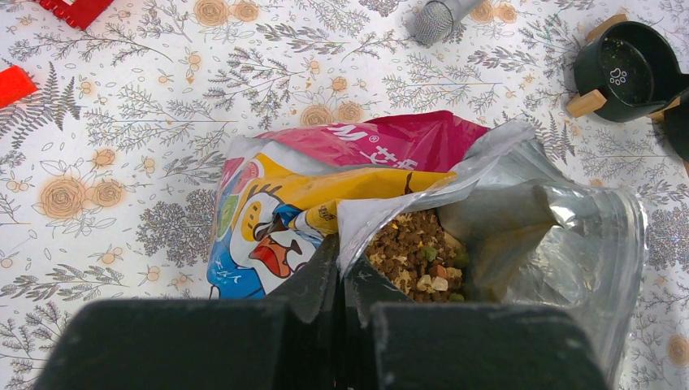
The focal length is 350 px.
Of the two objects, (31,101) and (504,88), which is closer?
(31,101)

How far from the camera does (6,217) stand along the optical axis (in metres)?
0.344

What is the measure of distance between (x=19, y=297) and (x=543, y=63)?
680 mm

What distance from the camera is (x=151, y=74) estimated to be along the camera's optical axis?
1.281ft

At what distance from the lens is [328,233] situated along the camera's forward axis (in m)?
0.155

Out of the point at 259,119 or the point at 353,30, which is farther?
the point at 353,30

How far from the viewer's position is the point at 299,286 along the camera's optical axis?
89 mm

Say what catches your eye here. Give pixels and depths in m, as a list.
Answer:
- round black bowl (626, 69): 0.484 m
- kibble (410, 252): 0.297 m

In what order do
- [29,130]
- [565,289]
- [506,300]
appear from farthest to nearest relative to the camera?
[29,130] > [506,300] > [565,289]

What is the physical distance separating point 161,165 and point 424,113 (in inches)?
12.44

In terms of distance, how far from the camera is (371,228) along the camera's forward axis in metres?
0.112

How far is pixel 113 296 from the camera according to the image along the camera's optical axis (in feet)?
1.151

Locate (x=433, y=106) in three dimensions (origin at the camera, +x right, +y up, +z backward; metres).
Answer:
(0.112, 0.118, -0.448)

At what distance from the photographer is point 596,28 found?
0.481m

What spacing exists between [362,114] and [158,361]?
0.417 m

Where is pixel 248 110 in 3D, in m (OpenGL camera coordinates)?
(-0.114, 0.102, -0.404)

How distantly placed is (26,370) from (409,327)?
0.453 metres

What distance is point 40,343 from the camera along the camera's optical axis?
33.4cm
